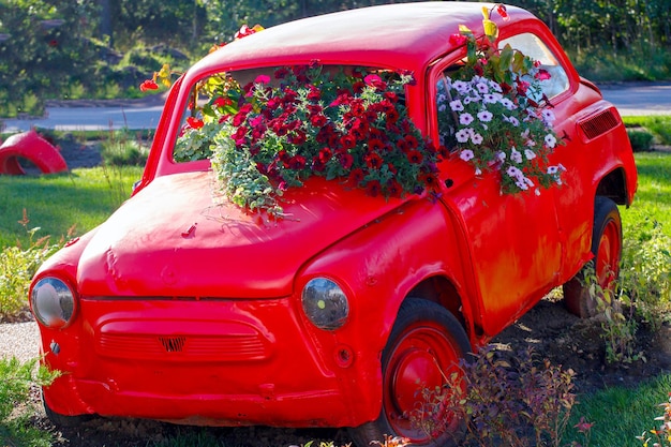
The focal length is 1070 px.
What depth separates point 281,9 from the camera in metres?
24.2

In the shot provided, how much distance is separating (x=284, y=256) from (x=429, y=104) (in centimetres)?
124

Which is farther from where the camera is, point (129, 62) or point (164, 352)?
point (129, 62)

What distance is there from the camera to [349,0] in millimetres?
24391

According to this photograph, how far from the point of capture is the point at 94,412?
4.55 m

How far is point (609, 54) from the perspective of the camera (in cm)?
2114

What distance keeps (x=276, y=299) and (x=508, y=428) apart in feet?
3.42

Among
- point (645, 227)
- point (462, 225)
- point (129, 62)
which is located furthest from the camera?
point (129, 62)

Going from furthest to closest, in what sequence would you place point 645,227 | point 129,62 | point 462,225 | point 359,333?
1. point 129,62
2. point 645,227
3. point 462,225
4. point 359,333

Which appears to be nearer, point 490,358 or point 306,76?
point 490,358

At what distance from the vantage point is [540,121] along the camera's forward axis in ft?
17.4

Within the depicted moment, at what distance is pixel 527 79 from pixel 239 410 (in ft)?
8.60

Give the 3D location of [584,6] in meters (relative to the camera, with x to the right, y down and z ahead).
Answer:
(5.05, -4.39, 21.64)

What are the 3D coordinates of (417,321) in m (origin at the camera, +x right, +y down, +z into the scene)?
(0.34, 0.40, 4.40)

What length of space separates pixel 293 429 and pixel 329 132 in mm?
1360

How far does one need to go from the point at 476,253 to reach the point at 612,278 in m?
1.95

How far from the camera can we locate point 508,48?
17.7ft

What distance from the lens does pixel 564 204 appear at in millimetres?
5711

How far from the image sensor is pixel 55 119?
64.0ft

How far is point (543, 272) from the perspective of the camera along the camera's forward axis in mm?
5496

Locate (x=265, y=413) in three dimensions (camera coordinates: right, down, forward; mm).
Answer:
(-277, 747, 4207)

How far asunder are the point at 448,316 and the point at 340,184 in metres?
0.74

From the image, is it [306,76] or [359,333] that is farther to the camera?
[306,76]
